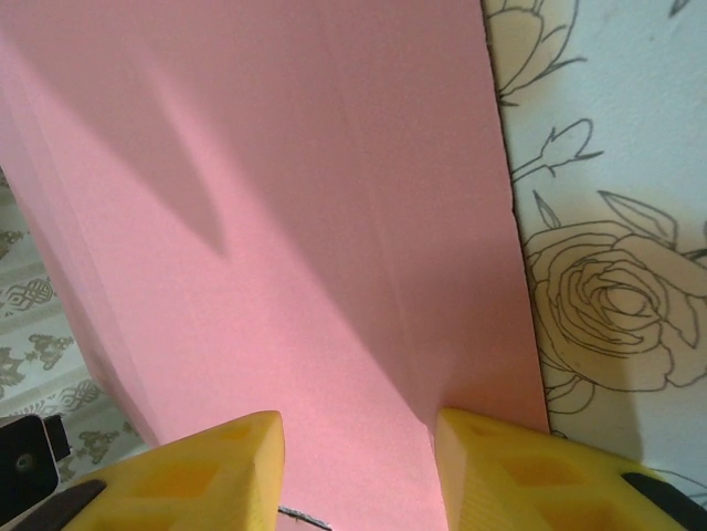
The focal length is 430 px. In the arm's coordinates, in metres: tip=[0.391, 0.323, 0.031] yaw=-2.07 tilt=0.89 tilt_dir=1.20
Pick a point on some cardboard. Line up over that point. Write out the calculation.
Cardboard: pixel (261, 188)
Where the gripper would land: (398, 404)
Error right in the picture ≈ -0.045 m
Error up in the picture ≈ 0.040 m
Picture right, in the arm's axes = (cos(yaw), sin(yaw)) = (cos(-2.07), sin(-2.07)) = (-0.479, -0.878)
Picture up, in the arm's axes = (-sin(yaw), cos(yaw)) = (0.878, -0.479)
Move = error right × picture right + error up × picture up = -0.045 × (-0.479, -0.878) + 0.040 × (0.878, -0.479) = (0.057, 0.020) m
Target = tip + move = (0.391, 0.323) + (0.057, 0.020) = (0.448, 0.343) m
Distance to move = √(0.057² + 0.020²) = 0.060 m
Lined up before moving (within 0.02 m)? 0.060 ≥ 0.02, so no
